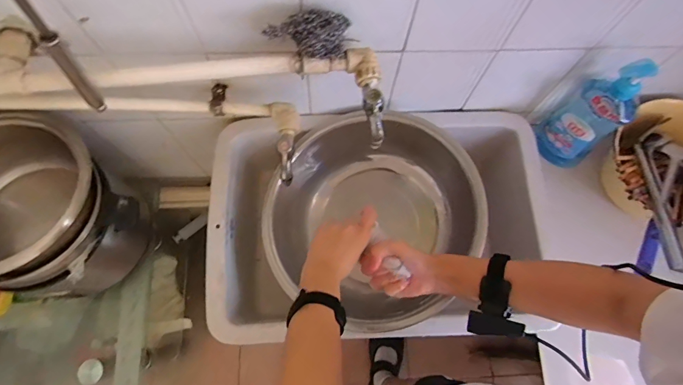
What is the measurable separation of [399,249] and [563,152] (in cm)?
44.4

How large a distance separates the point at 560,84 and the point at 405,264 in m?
0.441

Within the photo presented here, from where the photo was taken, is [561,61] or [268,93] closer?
[561,61]

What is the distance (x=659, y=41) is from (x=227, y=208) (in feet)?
2.735

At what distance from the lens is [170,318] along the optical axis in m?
1.163

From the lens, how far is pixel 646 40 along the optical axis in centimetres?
70.0

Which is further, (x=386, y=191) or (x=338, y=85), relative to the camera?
(x=386, y=191)

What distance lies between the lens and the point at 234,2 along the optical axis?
492 millimetres

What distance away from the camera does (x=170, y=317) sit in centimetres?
116.4

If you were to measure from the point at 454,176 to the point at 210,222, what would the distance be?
0.443 meters

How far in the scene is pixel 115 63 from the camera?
590 mm

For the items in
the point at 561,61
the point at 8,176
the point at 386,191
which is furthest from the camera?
the point at 386,191

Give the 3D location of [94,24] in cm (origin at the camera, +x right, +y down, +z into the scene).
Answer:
(-33.0, -22.4, 51.9)

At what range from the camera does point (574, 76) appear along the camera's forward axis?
65.9 centimetres

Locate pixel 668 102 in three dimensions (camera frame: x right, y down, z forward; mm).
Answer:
(597, -164, 709)

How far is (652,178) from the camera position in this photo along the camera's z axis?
0.671 meters

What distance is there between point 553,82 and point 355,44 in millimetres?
373

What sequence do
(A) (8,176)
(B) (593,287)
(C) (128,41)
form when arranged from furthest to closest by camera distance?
(A) (8,176)
(C) (128,41)
(B) (593,287)

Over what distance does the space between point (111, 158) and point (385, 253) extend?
71.5 centimetres

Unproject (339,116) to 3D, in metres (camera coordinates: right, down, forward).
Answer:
(-0.003, -0.147, 0.747)

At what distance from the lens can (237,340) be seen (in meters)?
0.650

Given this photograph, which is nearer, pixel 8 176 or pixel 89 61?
pixel 89 61

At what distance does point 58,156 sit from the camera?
79.4 centimetres
